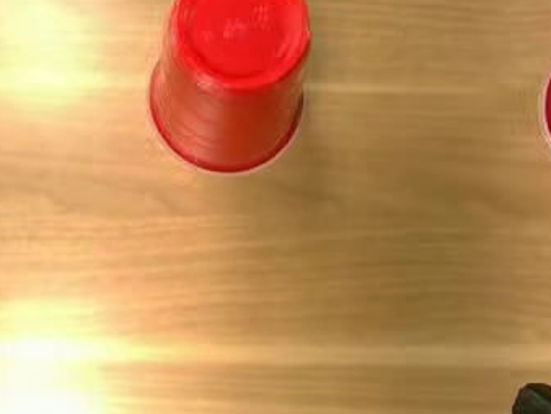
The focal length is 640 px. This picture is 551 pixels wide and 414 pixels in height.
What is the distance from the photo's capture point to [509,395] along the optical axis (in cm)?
39.5

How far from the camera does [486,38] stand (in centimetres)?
42.1

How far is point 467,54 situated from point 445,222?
0.355 ft

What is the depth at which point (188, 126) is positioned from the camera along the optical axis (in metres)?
0.335

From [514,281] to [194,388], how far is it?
204 mm

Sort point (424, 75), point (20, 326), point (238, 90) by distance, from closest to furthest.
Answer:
point (238, 90) → point (20, 326) → point (424, 75)

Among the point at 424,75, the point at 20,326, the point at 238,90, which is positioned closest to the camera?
the point at 238,90

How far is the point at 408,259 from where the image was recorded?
396 mm

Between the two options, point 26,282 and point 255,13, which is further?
point 26,282

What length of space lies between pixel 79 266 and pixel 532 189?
28.1 centimetres

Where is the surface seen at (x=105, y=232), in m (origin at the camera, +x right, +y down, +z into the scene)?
(-0.102, 0.015, 0.372)

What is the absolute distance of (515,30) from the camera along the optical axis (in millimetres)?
424

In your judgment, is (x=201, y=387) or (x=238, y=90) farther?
(x=201, y=387)

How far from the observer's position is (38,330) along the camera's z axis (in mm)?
360

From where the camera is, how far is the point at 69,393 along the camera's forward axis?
0.358m

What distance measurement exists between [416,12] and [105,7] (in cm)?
19.6

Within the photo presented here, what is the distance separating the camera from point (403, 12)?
415 millimetres

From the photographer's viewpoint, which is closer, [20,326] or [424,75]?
[20,326]

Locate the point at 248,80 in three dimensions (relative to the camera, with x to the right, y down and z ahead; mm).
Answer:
(-12, -55, 281)

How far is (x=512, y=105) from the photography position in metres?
0.418

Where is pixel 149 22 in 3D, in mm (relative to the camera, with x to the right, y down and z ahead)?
(-79, -115, 391)

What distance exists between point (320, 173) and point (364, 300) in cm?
8.1

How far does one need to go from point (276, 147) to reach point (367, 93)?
0.074 m
